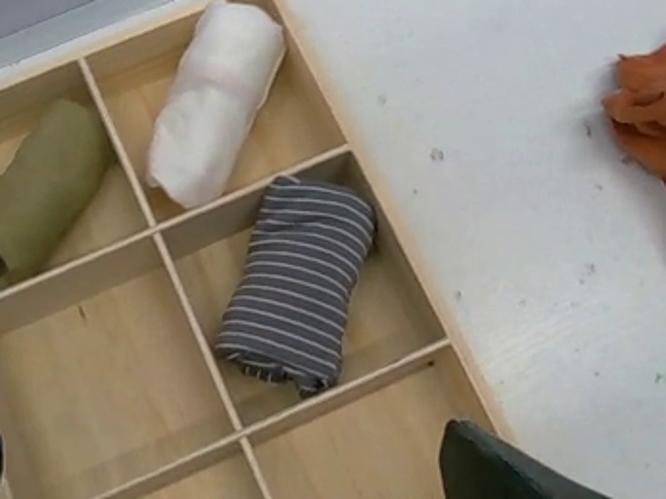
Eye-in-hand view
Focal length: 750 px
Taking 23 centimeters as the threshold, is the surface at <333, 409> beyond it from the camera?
yes
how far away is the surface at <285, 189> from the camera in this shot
37 centimeters
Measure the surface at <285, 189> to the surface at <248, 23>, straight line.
9 centimeters
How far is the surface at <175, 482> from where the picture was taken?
36 centimeters
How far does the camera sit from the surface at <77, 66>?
39 centimeters
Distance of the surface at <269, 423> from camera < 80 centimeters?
yes
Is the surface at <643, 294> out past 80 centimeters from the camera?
no
